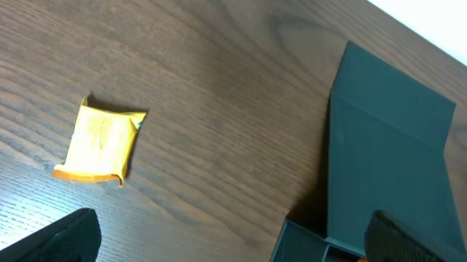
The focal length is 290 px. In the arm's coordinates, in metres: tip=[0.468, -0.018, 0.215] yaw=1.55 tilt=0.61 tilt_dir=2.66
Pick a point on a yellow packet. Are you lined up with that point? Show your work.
Yellow packet: pixel (106, 129)
Spot straight below the gripper: (165, 170)
Error right in the picture ≈ -0.059 m
Error up in the picture ≈ 0.041 m
Picture right, in the arm's axes = (cos(yaw), sin(yaw)) = (cos(1.55), sin(1.55)) = (0.021, 1.000)
Picture up, in the arm's axes = (-sin(yaw), cos(yaw)) = (-1.000, 0.021)
Move = error right * picture right + error up * picture up = -0.059 * (0.021, 1.000) + 0.041 * (-1.000, 0.021) = (-0.042, -0.058) m
Target = tip + move = (0.468, -0.018) + (-0.042, -0.058) = (0.426, -0.076) m
Distance to move = sqrt((-0.042)^2 + (-0.058)^2) = 0.072 m
Lined up (within 0.02 m)? 0.072 >= 0.02, so no
